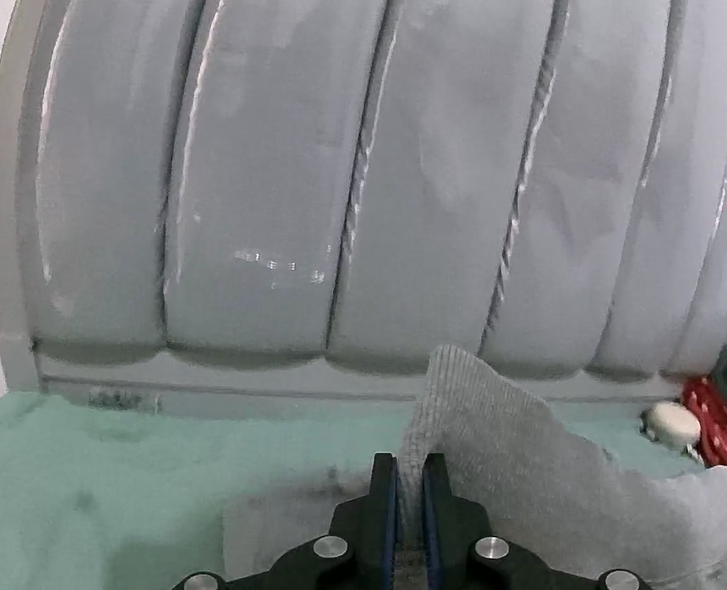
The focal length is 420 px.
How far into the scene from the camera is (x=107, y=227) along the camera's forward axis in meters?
0.345

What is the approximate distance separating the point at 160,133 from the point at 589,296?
20.38 inches

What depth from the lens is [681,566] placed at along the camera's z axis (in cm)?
12.4

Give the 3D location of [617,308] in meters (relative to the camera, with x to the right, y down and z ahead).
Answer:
(0.344, 0.009, 0.499)

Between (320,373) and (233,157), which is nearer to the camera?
(233,157)

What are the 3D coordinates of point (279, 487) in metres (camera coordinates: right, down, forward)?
(-0.077, 0.165, 0.336)

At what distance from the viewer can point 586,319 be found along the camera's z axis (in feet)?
1.623

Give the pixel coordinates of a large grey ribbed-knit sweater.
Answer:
(584, 489)

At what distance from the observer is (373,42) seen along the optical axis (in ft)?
1.136

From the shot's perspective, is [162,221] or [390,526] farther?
[162,221]

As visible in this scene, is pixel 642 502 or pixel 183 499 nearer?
pixel 642 502

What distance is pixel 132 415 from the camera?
0.382 m

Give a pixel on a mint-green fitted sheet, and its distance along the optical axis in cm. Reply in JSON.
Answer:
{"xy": [70, 523], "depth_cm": 24.1}

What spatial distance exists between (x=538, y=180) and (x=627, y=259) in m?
0.183

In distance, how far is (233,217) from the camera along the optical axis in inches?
14.64

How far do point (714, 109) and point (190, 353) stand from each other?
791 millimetres

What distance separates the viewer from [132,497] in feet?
0.939

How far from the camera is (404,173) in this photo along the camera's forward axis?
39.4 cm

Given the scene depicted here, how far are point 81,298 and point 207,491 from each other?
0.229 metres
